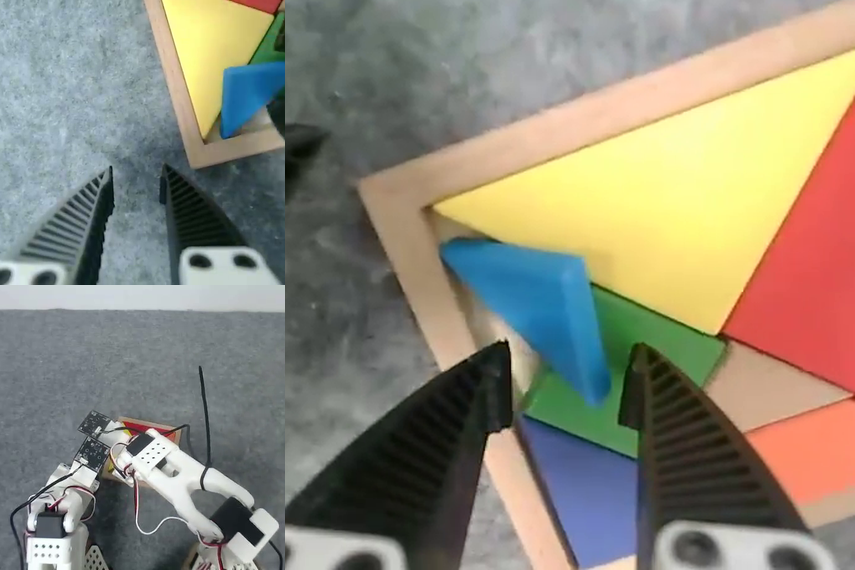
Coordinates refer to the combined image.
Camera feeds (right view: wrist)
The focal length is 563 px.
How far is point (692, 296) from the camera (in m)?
0.127
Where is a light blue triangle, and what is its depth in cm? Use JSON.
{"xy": [534, 302], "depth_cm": 11.8}
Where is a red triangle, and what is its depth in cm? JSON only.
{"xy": [843, 260], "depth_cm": 12.6}
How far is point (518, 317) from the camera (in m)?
0.123
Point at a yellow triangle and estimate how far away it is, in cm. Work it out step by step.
Pixel: (668, 212)
Edges: (655, 123), (726, 318)
Apparent size = √((726 - 655)² + (318 - 123)²) = 208 px
Real size ≈ 4.6 cm
Distance from the camera = focal length × real size / apparent size = 563 × 4.6 / 208 = 12.5 cm
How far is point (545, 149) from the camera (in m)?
0.119
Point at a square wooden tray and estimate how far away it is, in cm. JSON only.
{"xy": [397, 212], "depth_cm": 12.2}
